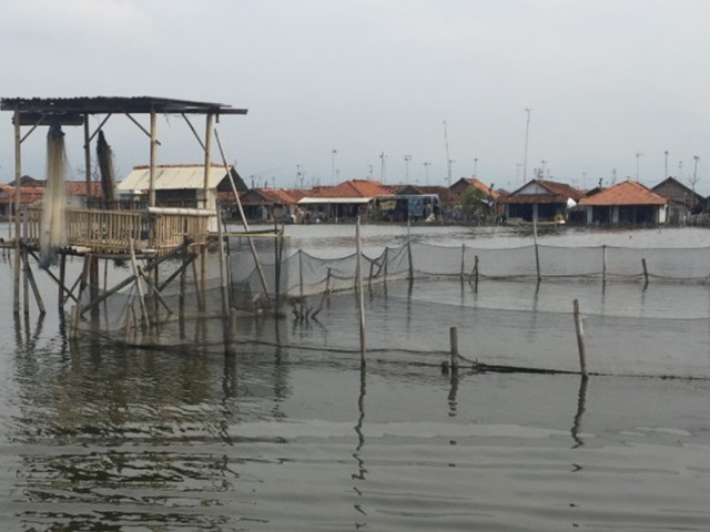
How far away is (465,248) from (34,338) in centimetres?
1451

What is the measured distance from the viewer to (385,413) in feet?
36.4

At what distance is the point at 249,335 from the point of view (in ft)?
47.3

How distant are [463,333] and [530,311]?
6.81ft

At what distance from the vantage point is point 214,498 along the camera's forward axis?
8.18m

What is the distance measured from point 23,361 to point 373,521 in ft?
29.7

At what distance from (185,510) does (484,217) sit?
231 ft

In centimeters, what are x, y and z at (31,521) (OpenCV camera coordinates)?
(-284, 225, 755)

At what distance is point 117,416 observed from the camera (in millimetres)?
10958

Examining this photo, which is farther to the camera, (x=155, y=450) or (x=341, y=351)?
(x=341, y=351)

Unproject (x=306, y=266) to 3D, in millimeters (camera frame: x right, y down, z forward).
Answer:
(-1088, 13, 19753)

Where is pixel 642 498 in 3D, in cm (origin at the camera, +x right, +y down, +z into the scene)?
(266, 216, 838)

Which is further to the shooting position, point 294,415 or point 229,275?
point 229,275

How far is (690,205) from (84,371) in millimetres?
70885

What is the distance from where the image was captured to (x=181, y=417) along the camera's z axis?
10937 mm

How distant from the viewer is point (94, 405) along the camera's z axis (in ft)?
37.6

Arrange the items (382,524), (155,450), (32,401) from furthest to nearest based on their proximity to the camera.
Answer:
(32,401) > (155,450) > (382,524)

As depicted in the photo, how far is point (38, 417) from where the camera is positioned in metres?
10.9

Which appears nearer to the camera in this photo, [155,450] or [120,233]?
[155,450]

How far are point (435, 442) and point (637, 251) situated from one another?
18594mm

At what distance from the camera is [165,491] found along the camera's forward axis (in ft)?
27.2

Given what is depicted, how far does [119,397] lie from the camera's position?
11844 mm

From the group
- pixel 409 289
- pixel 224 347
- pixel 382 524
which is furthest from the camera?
pixel 409 289
